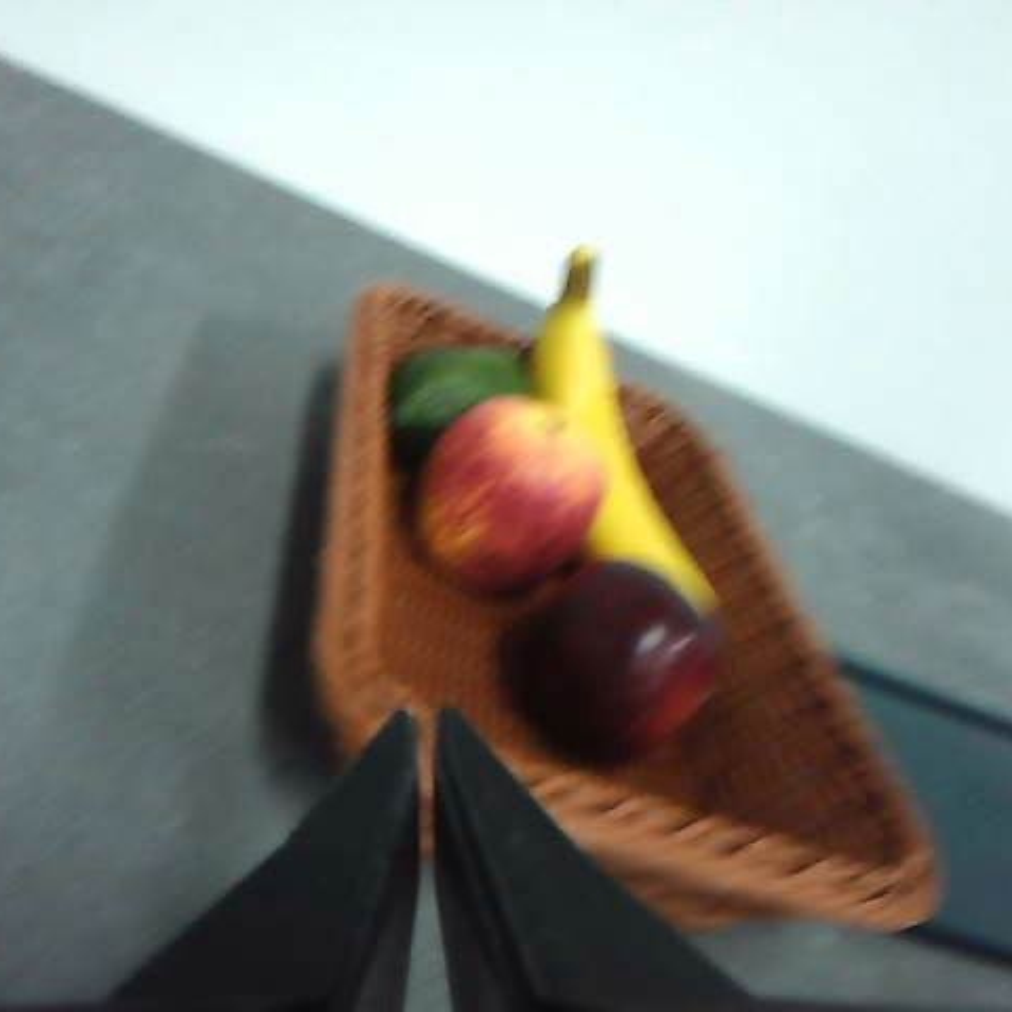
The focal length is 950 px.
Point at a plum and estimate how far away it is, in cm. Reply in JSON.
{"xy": [623, 660], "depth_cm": 29.8}
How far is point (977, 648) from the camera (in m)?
0.598
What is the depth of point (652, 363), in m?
0.758
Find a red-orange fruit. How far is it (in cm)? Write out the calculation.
Position in the image: (507, 492)
Endpoints: (435, 564), (570, 437)
Size in the image = sqrt((570 - 435)^2 + (564 - 437)^2) = 185 px
Physical size ≈ 7.0 cm
Distance from the camera = focal length * physical size / size in the image = 950 * 7.0 / 185 = 35.9 cm
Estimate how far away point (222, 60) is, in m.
0.643
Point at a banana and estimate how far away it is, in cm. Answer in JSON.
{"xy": [606, 422], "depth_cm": 42.4}
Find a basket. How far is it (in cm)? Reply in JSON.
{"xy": [372, 635], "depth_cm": 24.0}
